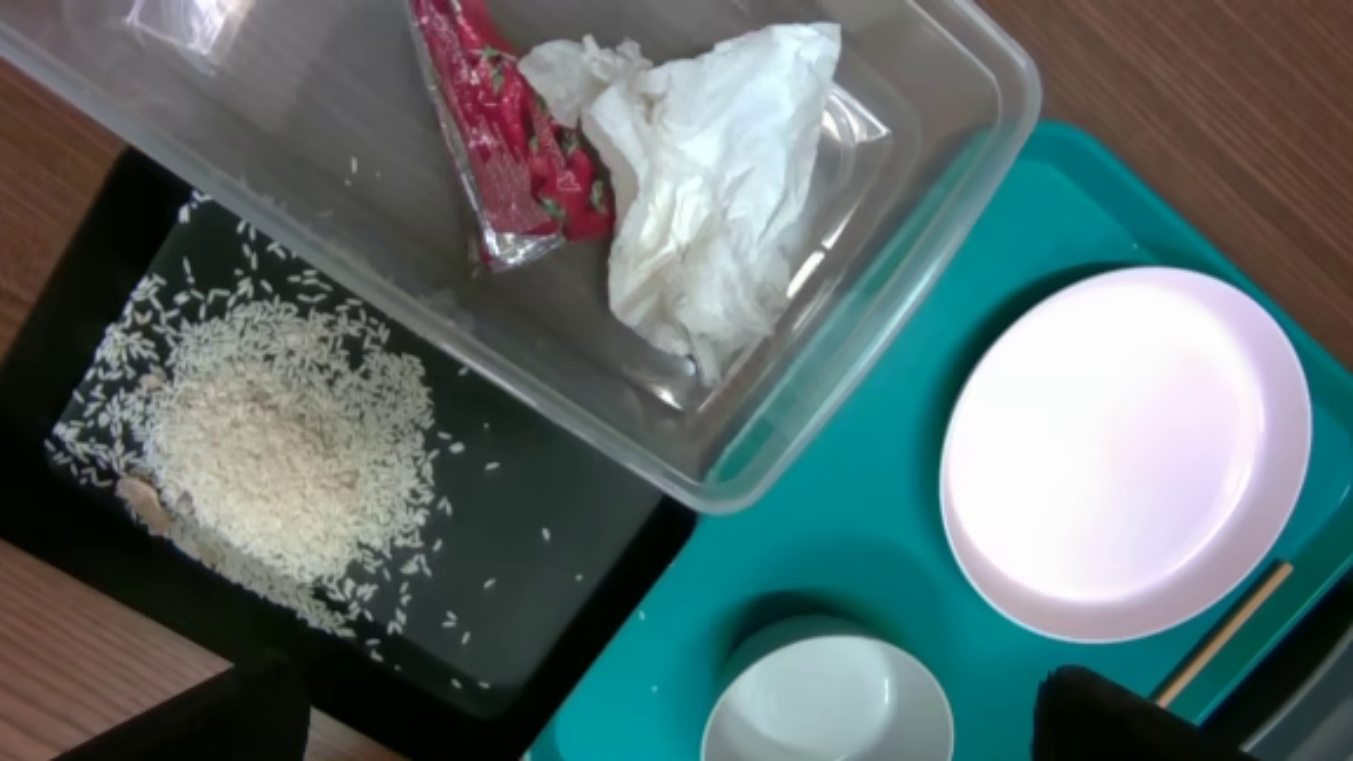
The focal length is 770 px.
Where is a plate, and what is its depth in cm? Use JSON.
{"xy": [1128, 438], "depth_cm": 38.3}
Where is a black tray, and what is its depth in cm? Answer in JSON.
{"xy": [461, 738], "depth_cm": 38.4}
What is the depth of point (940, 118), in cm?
33.1
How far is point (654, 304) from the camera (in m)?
0.322
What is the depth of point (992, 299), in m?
0.364
